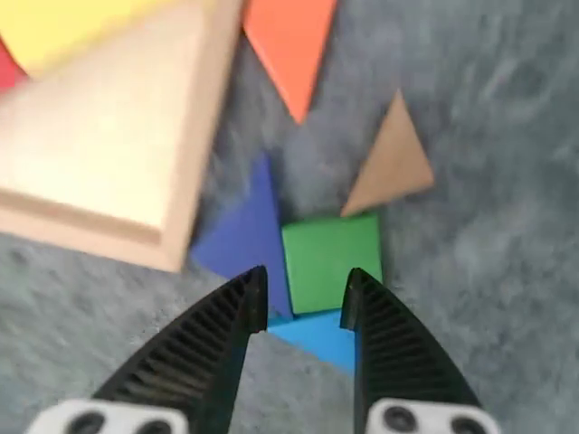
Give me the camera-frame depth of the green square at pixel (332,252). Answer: About 153 millimeters.
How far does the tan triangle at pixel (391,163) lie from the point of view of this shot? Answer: About 142 millimeters.
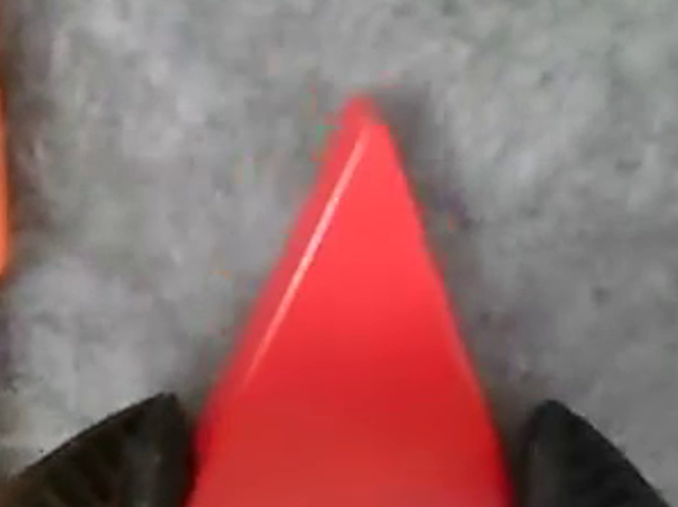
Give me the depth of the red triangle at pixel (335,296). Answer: About 102 millimeters.
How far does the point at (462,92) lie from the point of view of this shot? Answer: About 104 millimeters.
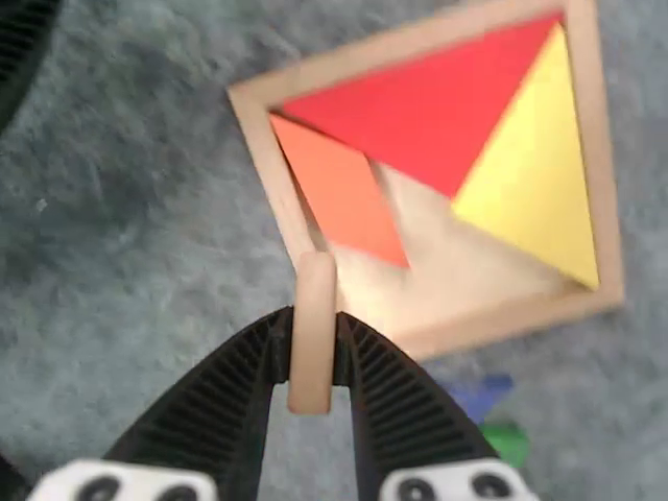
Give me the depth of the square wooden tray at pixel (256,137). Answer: About 166 millimeters.
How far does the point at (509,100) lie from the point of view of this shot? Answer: About 162 millimeters.
